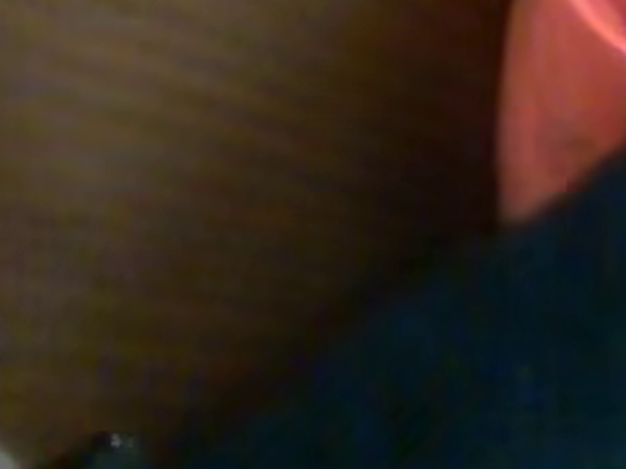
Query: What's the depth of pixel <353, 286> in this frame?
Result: 115 millimeters.
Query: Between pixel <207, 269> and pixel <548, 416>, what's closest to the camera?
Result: Pixel <548, 416>.
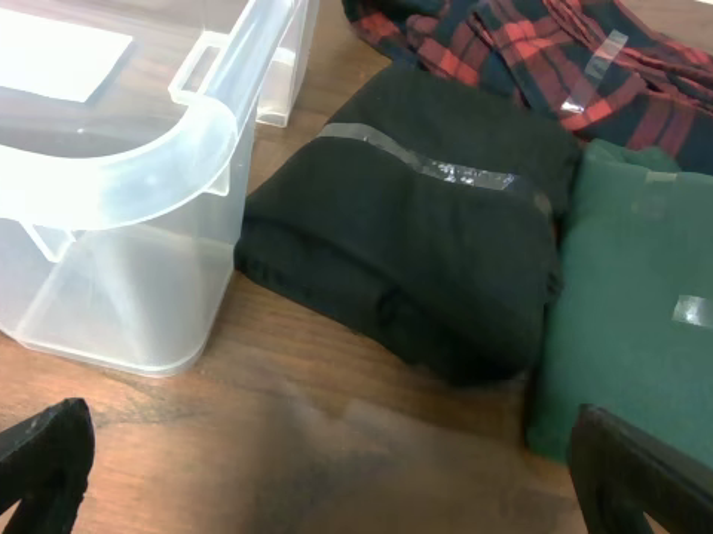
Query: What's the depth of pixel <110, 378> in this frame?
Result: 192 millimeters.
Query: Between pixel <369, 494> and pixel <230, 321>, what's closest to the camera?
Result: Pixel <369, 494>.
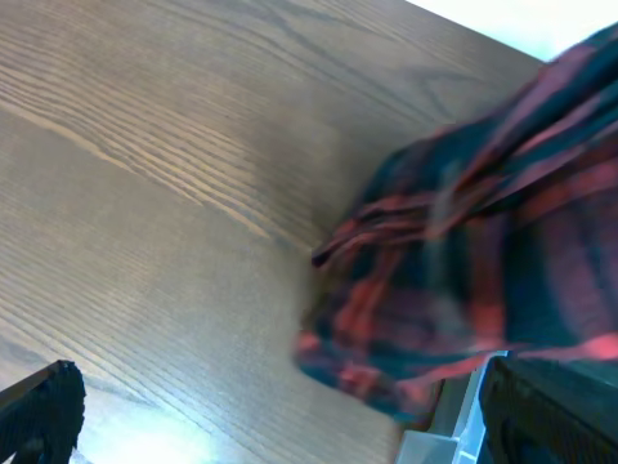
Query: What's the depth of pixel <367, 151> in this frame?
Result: 457 millimeters.
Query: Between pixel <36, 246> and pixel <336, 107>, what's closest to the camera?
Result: Pixel <36, 246>.
